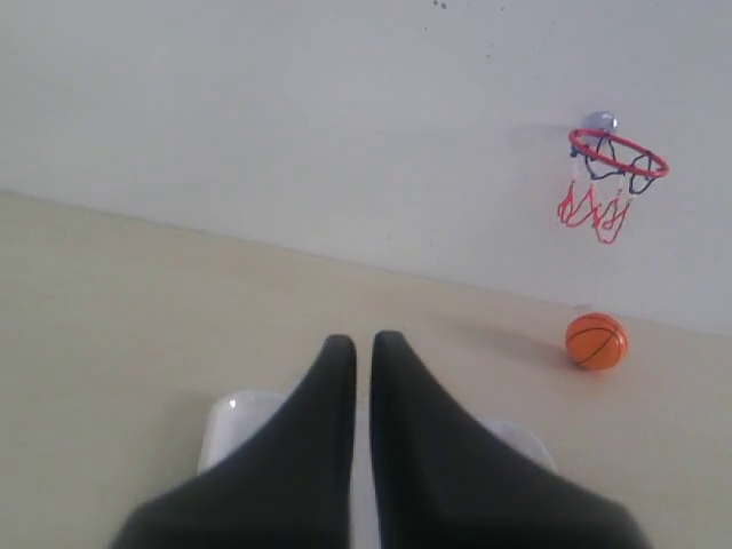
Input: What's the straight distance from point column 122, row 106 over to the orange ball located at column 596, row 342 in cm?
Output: 57.0 cm
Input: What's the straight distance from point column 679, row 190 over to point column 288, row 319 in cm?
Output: 48.4 cm
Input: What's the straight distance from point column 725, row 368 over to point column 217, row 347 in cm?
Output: 57.4 cm
